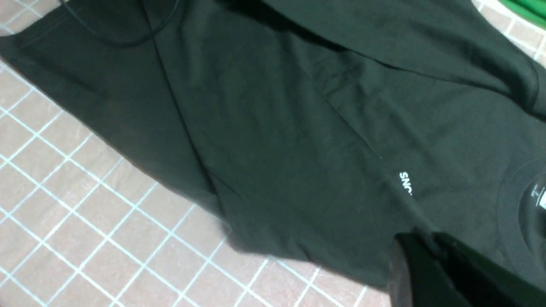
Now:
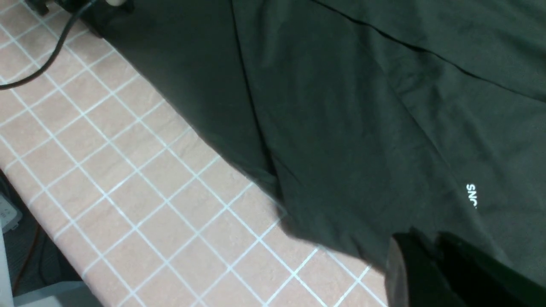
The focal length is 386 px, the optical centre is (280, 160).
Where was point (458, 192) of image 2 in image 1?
[392, 181]
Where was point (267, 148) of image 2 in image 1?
[205, 167]
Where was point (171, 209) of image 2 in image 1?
[113, 245]
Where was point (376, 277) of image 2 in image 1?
[327, 277]
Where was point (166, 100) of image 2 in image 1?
[94, 133]
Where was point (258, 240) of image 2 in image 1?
[207, 262]
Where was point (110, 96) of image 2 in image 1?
[34, 138]
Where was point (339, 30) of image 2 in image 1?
[261, 40]
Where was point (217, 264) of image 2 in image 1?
[168, 293]
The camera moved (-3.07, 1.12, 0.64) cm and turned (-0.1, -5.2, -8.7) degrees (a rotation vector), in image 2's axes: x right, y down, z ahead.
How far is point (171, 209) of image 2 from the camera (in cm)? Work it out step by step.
In image 1: (113, 245)
Lens distortion: small
Corrected for the turn = (113, 245) rotated by (0.1, 5.2, 8.7) degrees = (143, 219)
Parallax in x = 143 − 171 = -28 px
Pixels from centre = 143 − 280 = -137 px
Depth = (focal length × move right − pixels from centre × move ahead) / parallax = (386 × (-3.07) − (-137) × 0.64) / (-28) = (-1185.02 − (-87.68)) / (-28) = -1097.34 / (-28) = 39.2 cm
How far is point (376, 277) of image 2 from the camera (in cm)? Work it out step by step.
In image 1: (327, 277)
Lens distortion: small
Corrected for the turn = (327, 277) rotated by (0.1, 5.2, 8.7) degrees = (344, 286)
Parallax in x = 344 − 376 = -32 px
Pixels from centre = 344 − 280 = 64 px
Depth = (focal length × move right − pixels from centre × move ahead) / parallax = (386 × (-3.07) − 64 × 0.64) / (-32) = (-1185.02 − 40.96) / (-32) = -1225.98 / (-32) = 38.3 cm
